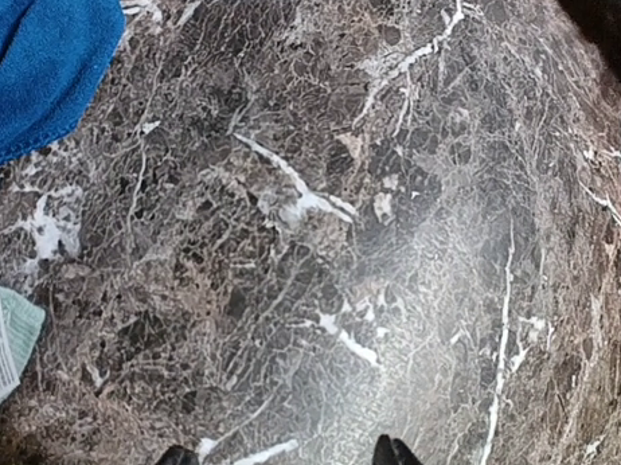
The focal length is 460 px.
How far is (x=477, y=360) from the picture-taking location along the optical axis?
245mm

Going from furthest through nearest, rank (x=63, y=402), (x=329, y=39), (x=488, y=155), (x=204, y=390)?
(x=488, y=155) > (x=329, y=39) > (x=204, y=390) > (x=63, y=402)

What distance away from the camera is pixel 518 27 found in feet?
1.07

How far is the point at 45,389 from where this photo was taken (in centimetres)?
15.7

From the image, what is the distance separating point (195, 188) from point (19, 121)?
82mm

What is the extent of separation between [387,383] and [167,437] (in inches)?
4.25

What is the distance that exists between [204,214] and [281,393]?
86mm

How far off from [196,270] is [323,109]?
0.344 ft

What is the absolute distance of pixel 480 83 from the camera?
11.33 inches

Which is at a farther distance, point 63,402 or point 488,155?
point 488,155

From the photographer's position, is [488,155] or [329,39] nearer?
[329,39]

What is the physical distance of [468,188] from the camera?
26.3cm

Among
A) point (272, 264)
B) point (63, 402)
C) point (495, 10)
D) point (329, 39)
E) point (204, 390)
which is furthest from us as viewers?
point (495, 10)

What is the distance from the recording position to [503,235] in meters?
0.27

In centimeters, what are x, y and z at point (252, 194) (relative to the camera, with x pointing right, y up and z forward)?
(-2.7, 1.7, 20.8)

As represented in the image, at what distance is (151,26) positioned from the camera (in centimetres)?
20.2

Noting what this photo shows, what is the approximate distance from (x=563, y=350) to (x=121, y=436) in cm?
27.4

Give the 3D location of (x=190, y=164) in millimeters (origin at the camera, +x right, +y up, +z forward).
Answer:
(-53, 30, 199)

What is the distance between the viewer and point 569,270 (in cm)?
29.2

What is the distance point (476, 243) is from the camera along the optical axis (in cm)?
25.8

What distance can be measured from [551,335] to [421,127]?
0.531ft

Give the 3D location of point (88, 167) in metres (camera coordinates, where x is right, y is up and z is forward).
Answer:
(-0.095, 0.028, 0.180)

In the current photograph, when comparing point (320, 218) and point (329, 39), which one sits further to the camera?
point (329, 39)
